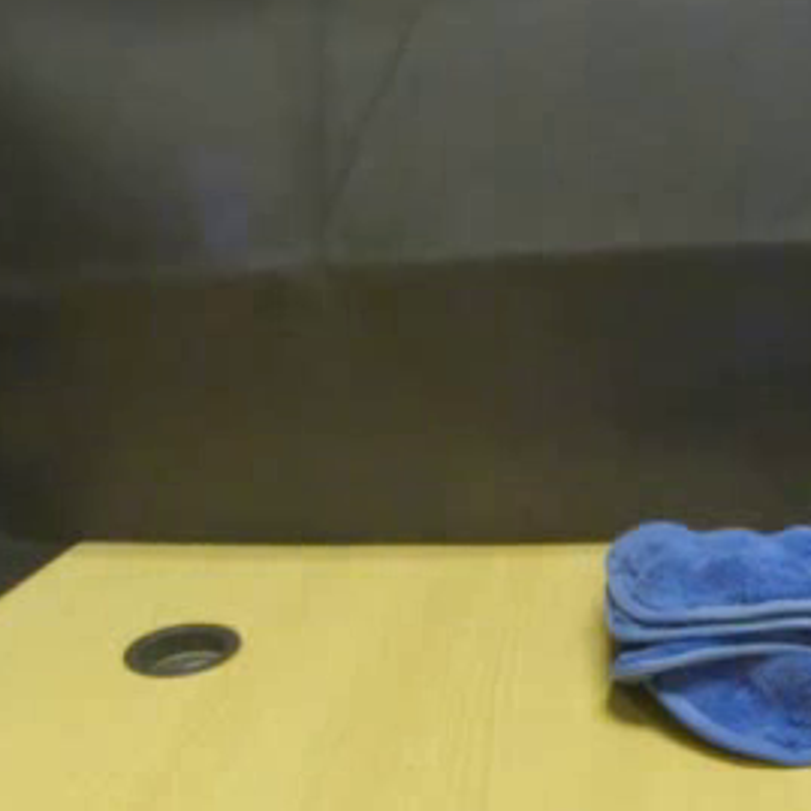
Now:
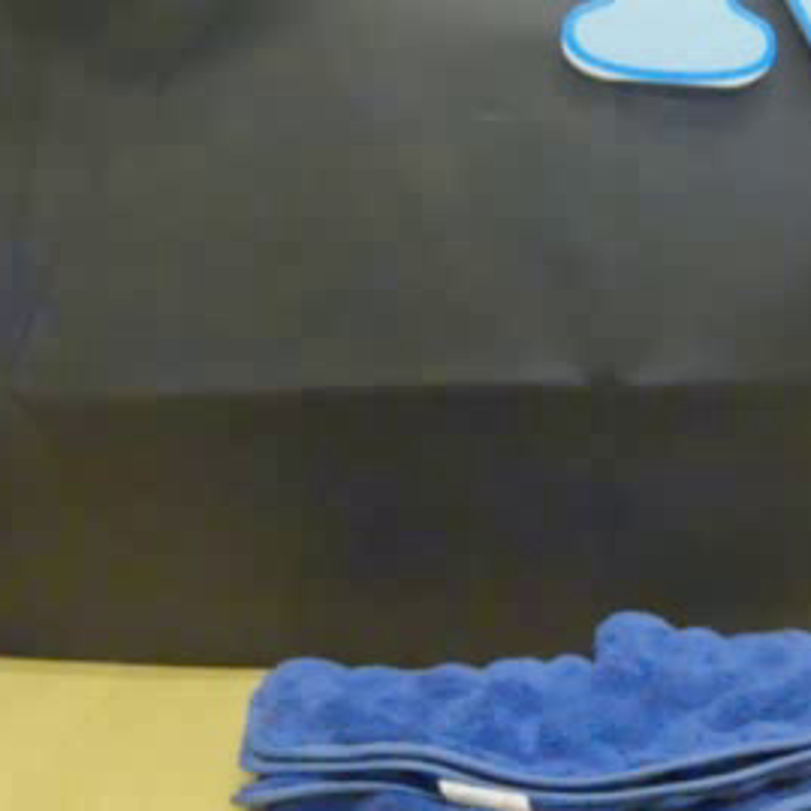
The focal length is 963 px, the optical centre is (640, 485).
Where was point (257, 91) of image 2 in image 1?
out of view
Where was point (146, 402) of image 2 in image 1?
[469, 271]
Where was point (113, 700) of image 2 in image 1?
[429, 581]
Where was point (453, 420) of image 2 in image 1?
[793, 285]
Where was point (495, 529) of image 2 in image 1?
out of view
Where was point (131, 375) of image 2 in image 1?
[452, 244]
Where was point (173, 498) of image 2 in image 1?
[498, 369]
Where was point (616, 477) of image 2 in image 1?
out of view
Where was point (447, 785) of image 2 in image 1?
out of view
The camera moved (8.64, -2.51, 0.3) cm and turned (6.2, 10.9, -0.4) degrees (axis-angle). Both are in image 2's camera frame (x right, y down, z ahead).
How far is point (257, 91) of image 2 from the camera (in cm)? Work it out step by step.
Same point in image 1: out of view, so can't triangulate
Estimated depth ≈ 45.6 cm
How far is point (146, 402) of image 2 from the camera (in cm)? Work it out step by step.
Same point in image 1: (469, 271)
Lens distortion: too large to triangulate
Estimated depth ≈ 47.3 cm
